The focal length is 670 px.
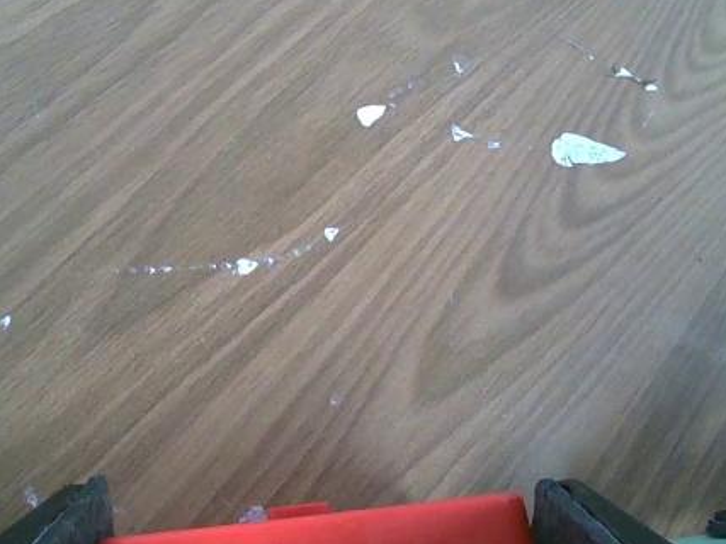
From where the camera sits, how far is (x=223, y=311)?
15.5 centimetres

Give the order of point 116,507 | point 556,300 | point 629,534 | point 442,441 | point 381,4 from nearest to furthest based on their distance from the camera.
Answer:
point 629,534, point 116,507, point 442,441, point 556,300, point 381,4

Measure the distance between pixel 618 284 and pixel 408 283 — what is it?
5.8cm

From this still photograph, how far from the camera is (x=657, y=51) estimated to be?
21.8 cm

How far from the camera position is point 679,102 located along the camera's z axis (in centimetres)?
21.2

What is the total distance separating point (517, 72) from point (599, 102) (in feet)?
0.087

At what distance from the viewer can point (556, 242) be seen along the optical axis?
7.21 inches

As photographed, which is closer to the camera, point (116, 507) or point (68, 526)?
point (68, 526)

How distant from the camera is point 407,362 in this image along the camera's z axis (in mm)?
161

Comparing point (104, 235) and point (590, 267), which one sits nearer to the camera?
point (104, 235)

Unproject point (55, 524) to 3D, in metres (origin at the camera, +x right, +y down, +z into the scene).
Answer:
(-0.037, 0.030, 0.076)

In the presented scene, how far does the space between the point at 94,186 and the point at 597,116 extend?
0.144m

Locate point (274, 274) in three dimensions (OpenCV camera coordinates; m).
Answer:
(-0.022, 0.001, 0.162)

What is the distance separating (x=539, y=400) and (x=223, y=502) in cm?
7.9

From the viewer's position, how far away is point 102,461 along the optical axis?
0.451ft

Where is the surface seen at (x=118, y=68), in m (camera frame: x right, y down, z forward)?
(-0.065, -0.054, 0.173)

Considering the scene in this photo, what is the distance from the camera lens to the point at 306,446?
0.148 meters

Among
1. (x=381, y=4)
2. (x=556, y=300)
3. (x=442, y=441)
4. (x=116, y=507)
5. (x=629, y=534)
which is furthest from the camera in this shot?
(x=381, y=4)

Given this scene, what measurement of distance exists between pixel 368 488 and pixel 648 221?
110mm

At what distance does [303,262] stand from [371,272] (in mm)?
17

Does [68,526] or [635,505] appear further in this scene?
[635,505]

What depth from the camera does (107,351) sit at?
5.75 inches

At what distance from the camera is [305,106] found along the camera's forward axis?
182 millimetres
